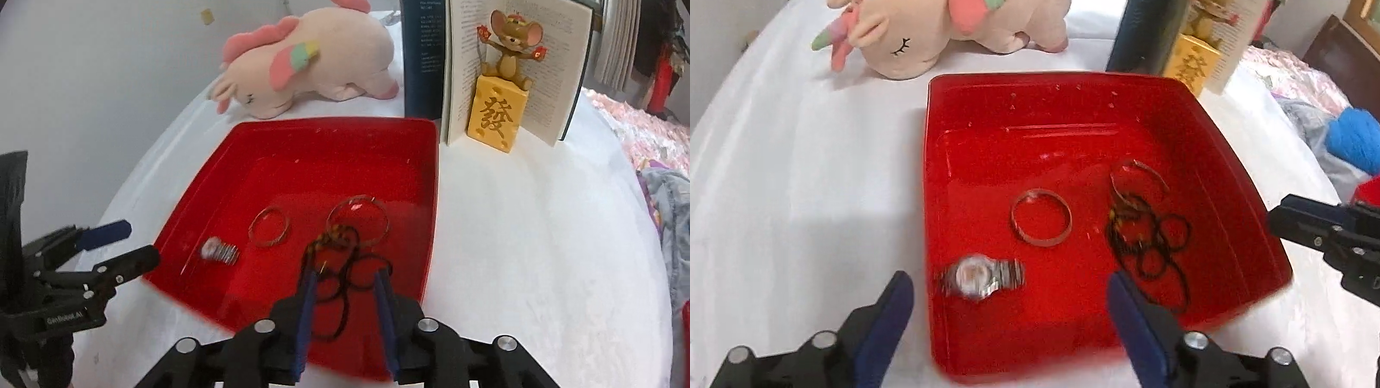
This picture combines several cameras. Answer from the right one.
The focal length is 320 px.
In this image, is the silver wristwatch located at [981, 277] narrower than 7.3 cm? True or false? True.
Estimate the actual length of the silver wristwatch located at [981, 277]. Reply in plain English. 5 cm end to end.
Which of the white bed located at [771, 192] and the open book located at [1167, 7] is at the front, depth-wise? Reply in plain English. The white bed.
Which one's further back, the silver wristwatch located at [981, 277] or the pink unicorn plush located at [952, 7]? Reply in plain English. Farther: the pink unicorn plush
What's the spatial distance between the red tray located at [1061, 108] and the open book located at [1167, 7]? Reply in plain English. It comes to 19 cm.
